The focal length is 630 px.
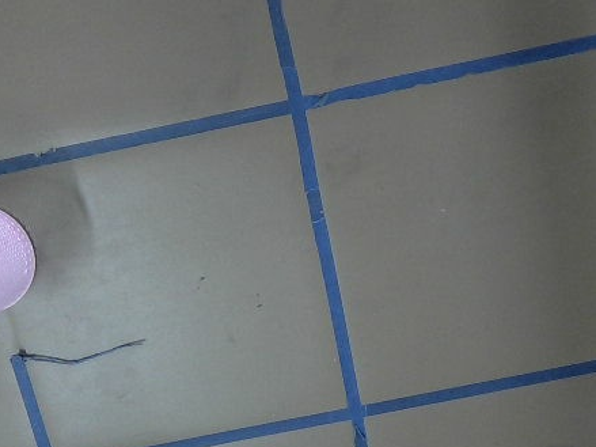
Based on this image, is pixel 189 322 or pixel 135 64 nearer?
pixel 135 64

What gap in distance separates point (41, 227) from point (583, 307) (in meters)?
0.409

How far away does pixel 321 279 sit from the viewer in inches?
18.58

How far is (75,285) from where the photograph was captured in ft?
1.546

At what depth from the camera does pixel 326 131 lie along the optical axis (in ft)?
1.485

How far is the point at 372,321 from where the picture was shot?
47.8cm

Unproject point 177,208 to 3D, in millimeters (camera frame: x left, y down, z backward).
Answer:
(88, -11, -462)

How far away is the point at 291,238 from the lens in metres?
0.466

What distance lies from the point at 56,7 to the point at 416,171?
0.275 m

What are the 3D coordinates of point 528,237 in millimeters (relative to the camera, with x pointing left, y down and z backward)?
(-171, 10, -467)

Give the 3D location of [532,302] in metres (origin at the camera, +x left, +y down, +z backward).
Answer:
(-0.178, 0.060, -0.476)

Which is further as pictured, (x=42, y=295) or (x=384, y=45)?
(x=42, y=295)

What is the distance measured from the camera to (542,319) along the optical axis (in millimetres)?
479

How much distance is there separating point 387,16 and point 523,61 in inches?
3.96

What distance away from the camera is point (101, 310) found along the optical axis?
0.475 metres

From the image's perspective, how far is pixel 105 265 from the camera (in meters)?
0.469

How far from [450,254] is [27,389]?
33.9 cm

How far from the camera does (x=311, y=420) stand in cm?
49.2

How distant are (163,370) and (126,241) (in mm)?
104

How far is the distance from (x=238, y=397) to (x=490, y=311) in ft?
0.671

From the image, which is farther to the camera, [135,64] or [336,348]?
[336,348]
